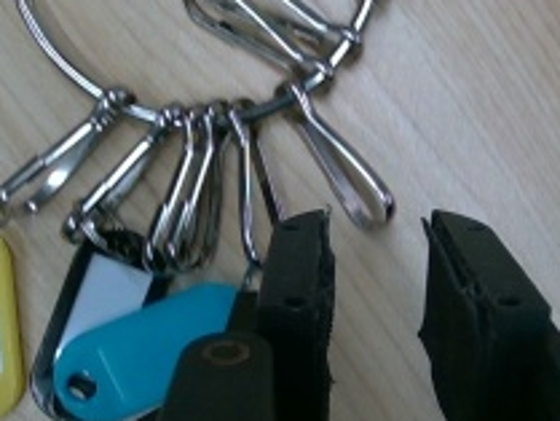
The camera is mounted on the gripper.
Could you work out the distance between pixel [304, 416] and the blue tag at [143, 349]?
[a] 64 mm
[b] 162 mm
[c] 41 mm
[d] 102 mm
a
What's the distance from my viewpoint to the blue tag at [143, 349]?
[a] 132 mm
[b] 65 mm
a
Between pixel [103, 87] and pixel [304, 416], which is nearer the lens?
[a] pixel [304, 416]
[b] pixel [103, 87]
a
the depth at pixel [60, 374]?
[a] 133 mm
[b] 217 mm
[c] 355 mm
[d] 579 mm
a
